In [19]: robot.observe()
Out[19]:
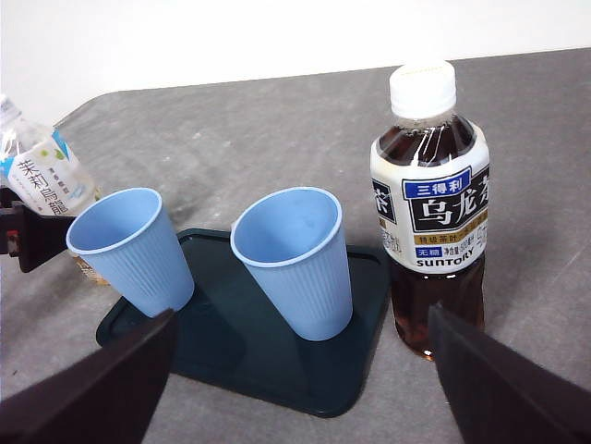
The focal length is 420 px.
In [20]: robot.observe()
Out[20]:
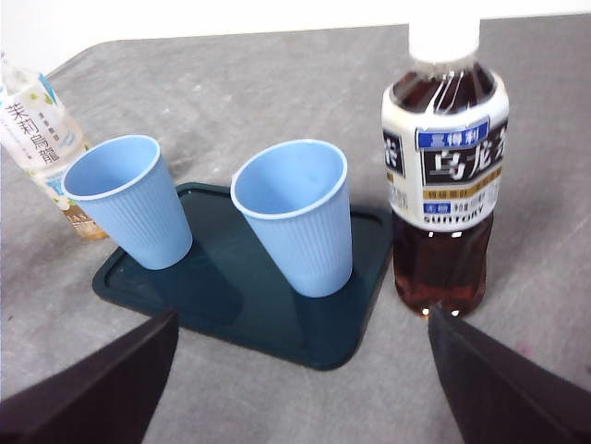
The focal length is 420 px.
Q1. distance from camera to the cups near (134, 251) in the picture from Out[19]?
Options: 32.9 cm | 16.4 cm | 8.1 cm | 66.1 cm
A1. 32.9 cm

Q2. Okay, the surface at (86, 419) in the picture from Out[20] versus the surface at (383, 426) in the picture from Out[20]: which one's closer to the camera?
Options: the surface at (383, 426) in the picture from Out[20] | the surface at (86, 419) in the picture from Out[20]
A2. the surface at (86, 419) in the picture from Out[20]

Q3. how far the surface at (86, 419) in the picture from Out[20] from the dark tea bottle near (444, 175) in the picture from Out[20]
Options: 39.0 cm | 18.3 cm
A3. 18.3 cm

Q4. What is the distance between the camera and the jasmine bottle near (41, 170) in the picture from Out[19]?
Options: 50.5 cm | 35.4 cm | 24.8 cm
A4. 35.4 cm

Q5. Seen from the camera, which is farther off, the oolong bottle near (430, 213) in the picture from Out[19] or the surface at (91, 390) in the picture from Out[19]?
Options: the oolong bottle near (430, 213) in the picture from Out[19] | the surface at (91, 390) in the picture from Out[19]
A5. the oolong bottle near (430, 213) in the picture from Out[19]

